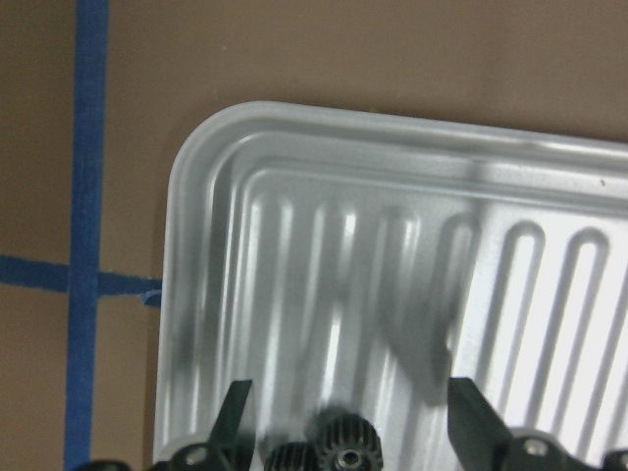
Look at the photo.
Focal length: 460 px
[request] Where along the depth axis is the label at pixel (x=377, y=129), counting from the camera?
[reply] No label in view, so I can't say.
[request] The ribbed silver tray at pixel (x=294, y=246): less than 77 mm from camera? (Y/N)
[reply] N
